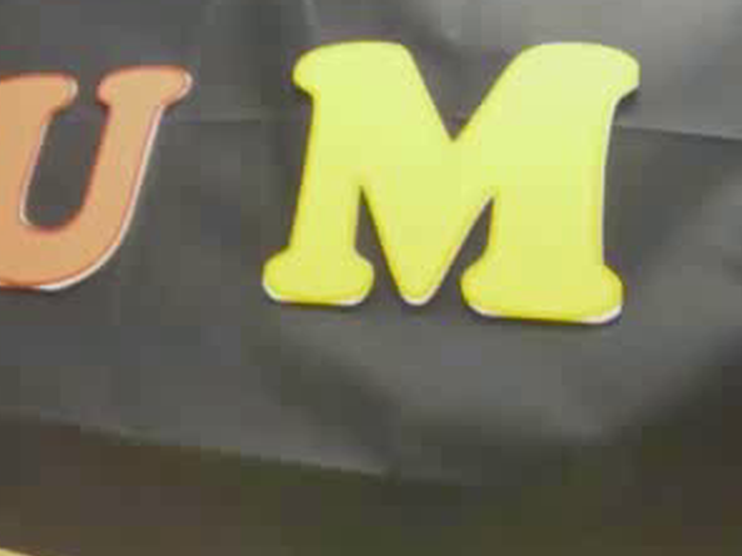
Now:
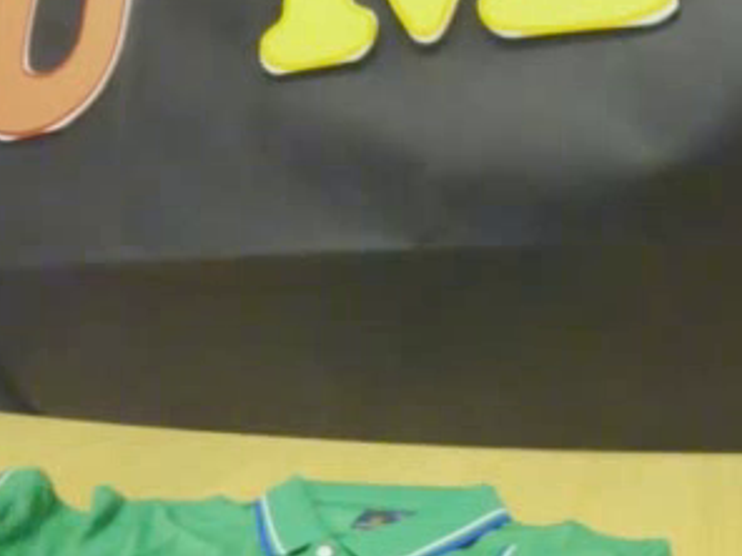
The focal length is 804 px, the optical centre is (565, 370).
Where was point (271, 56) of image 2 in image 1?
[274, 282]
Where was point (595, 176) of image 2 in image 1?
[537, 434]
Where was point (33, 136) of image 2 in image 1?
[23, 288]
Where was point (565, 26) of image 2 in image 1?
[530, 313]
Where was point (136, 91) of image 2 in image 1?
[136, 275]
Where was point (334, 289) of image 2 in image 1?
[307, 491]
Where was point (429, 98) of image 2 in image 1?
[410, 351]
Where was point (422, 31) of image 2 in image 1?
[411, 292]
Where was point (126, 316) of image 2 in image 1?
[102, 479]
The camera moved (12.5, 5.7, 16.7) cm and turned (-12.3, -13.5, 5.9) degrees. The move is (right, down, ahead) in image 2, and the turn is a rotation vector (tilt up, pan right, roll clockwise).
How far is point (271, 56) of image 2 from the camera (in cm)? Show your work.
Same point in image 1: (274, 282)
Lens distortion: too large to triangulate
Depth by eye ~ 60.3 cm
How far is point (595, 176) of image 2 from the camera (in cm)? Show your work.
Same point in image 1: (537, 434)
Lens distortion: too large to triangulate
Depth by eye ~ 54.7 cm
